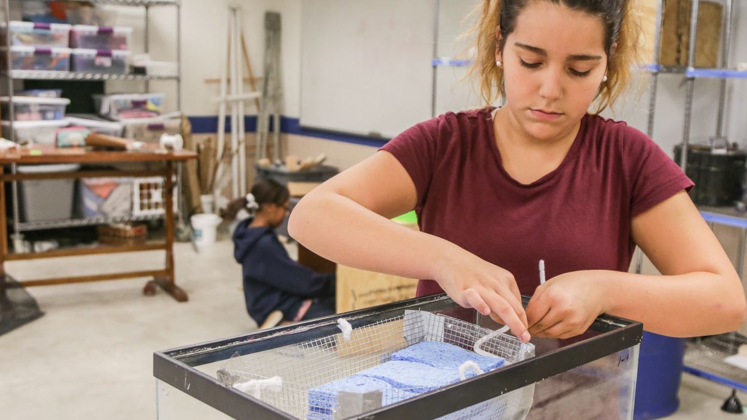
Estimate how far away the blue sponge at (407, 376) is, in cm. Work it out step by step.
Endpoints: (357, 373), (457, 380)
True size ≈ 10.8 cm
Apparent size = √((457 - 357)² + (380 - 373)²) = 100 px
Focal length ≈ 820 px
Depth = focal length · true size / apparent size = 820 · 10.8 / 100 = 88.6 cm
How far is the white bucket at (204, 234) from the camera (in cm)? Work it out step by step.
Endpoints: (204, 212), (204, 250)
True size ≈ 28.9 cm
Apparent size = 250 - 212 = 38 px
Depth = focal length · true size / apparent size = 820 · 28.9 / 38 = 623.6 cm
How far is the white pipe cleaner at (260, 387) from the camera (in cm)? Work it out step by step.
Endpoints: (232, 387), (282, 380)
True size ≈ 5.1 cm
Apparent size = √((282 - 232)² + (387 - 380)²) = 50 px
Depth = focal length · true size / apparent size = 820 · 5.1 / 50 = 83.6 cm
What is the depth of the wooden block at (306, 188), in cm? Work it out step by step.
Endpoints: (287, 182), (321, 183)
True size ≈ 24.4 cm
Apparent size = √((321 - 287)² + (183 - 182)²) = 34 px
Depth = focal length · true size / apparent size = 820 · 24.4 / 34 = 588.5 cm
